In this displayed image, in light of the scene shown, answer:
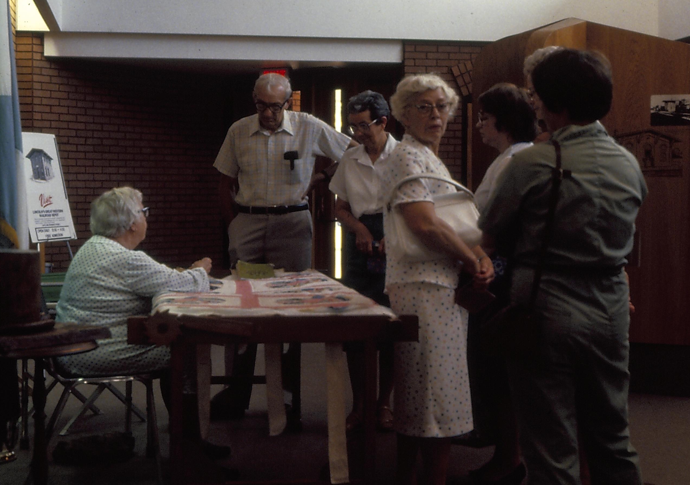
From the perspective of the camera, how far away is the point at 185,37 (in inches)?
326

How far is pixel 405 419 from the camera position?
2717mm

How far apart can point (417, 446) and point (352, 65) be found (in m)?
6.67

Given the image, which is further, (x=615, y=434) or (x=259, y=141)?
(x=259, y=141)

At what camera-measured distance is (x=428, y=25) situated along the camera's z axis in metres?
8.38

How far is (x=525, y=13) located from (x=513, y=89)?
583 cm

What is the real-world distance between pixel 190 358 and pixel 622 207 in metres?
1.51

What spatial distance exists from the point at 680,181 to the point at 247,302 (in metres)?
3.29

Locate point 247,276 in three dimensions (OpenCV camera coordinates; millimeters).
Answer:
(-462, 163, 3689)

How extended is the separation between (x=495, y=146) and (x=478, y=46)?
226 inches

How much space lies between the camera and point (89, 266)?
10.6 ft

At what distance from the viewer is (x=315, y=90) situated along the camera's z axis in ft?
30.8

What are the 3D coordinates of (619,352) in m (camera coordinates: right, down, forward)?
(0.74, 0.29, 2.07)

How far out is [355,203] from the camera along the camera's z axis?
4.04m

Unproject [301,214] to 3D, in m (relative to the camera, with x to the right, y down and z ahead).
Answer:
(-0.24, -0.16, 4.32)

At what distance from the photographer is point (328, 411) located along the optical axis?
8.29 feet

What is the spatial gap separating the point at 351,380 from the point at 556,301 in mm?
2226

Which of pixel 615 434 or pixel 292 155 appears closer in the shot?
pixel 615 434

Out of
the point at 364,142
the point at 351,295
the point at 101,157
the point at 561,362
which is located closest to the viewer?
the point at 561,362

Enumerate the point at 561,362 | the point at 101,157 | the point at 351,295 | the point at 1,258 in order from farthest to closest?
the point at 101,157 > the point at 351,295 > the point at 1,258 > the point at 561,362

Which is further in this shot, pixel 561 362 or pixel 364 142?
pixel 364 142

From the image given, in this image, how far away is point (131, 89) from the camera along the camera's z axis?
955 cm

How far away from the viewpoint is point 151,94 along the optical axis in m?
9.87
